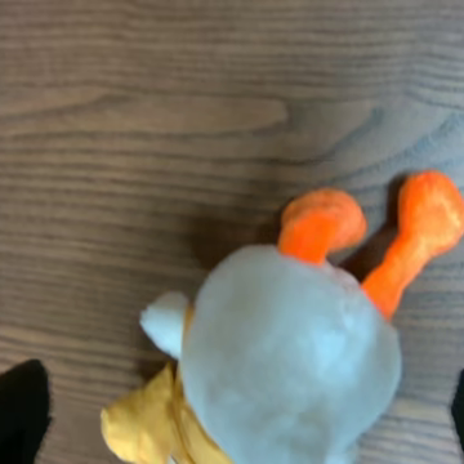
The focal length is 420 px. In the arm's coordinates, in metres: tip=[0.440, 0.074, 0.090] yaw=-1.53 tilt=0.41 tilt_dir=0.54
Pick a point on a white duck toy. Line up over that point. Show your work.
White duck toy: at (276, 392)
Going straight down, the gripper lands at: (271, 339)
Offset right in the picture ≈ 0.002 m
Offset up in the picture ≈ -0.015 m
Picture right, in the arm's axes = (cos(yaw), sin(yaw)) = (cos(-1.53), sin(-1.53)) = (0.041, -0.999)
Picture up, in the arm's axes = (-sin(yaw), cos(yaw)) = (0.999, 0.041)
Move = offset right × picture right + offset up × picture up = 0.002 × (0.041, -0.999) + (-0.015) × (0.999, 0.041) = (-0.015, -0.003) m
Target = tip + move = (0.440, 0.074) + (-0.015, -0.003) = (0.425, 0.071) m
Length of the move = √((-0.015)² + (-0.003)²) = 0.015 m
Lined up already (within 0.02 m)? 0.015 < 0.02, so yes
